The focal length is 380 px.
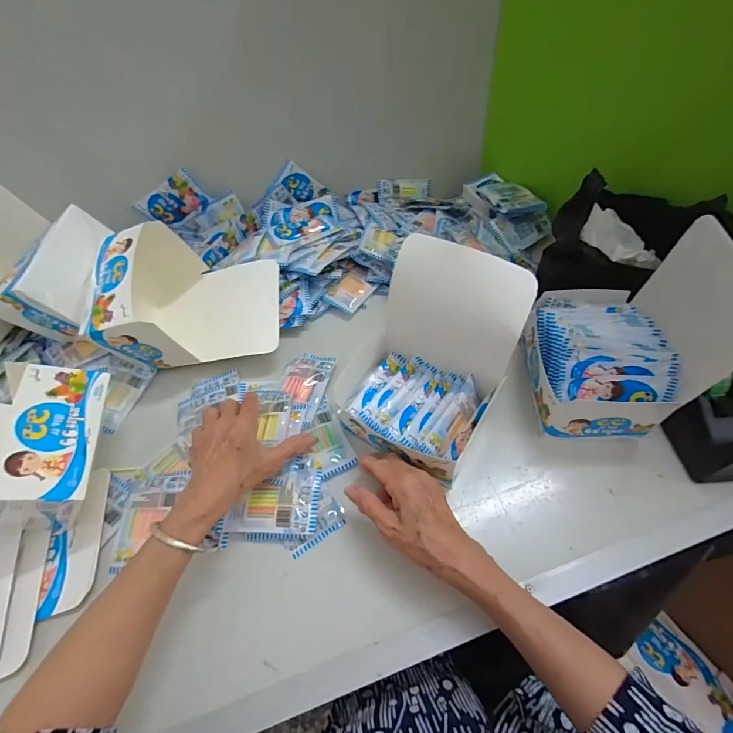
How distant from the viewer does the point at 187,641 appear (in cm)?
33.9

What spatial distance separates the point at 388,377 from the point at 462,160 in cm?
48.9

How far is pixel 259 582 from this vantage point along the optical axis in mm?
374

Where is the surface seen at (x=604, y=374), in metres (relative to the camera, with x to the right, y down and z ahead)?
(0.235, 0.008, 0.374)

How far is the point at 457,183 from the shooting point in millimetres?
704

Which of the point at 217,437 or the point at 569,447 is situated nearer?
the point at 217,437

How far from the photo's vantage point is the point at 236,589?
1.212 ft

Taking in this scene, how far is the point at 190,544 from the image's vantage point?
12.37 inches

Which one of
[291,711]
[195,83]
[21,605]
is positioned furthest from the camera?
[195,83]

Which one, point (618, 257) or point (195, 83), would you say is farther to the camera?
point (195, 83)

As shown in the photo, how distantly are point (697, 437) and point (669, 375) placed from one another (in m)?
0.076

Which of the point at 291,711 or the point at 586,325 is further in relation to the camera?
the point at 586,325

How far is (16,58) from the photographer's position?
1.543 ft

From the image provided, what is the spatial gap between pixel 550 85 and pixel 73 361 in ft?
2.588

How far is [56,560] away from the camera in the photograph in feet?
1.285

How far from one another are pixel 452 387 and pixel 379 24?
2.134 ft

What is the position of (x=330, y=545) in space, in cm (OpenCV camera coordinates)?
(-3.7, 18.2, 38.6)

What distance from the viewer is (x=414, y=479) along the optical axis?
0.340 metres

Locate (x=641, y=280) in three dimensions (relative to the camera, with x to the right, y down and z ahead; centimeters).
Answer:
(30.4, -9.5, 42.0)

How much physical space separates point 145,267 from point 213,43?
42.1cm

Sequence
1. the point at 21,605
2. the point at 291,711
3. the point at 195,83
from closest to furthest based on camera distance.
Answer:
the point at 291,711 < the point at 21,605 < the point at 195,83

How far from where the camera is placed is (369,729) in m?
0.344

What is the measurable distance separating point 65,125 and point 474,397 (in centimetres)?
66.1
